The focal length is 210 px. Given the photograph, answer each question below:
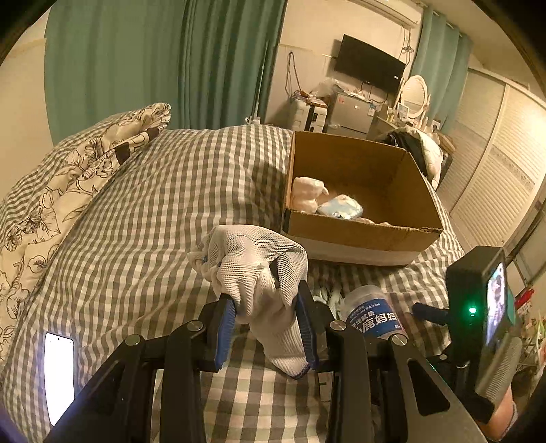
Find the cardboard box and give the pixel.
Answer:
(362, 234)

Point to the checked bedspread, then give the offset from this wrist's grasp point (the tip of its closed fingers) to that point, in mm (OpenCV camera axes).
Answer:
[143,217], offset (-198, -60, 172)

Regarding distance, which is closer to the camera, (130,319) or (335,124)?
(130,319)

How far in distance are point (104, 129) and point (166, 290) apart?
0.457 metres

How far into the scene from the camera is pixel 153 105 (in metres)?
0.389

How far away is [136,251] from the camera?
260mm

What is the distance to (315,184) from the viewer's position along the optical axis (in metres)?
0.291

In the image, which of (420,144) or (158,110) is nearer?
(158,110)

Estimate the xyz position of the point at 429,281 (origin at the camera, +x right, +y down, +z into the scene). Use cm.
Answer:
(24.4, 7.2, 23.5)

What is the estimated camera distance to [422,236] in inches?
8.16

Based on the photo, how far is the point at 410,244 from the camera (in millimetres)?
222

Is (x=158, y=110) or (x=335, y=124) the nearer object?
(x=158, y=110)

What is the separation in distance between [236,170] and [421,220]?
0.303 meters

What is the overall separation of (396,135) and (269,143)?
1.090 metres

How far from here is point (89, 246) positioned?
0.261 m

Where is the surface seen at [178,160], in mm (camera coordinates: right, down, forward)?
(-156, -132, 342)

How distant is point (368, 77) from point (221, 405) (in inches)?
92.89

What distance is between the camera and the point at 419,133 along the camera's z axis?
895 mm

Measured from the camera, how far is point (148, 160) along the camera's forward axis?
40.7 centimetres
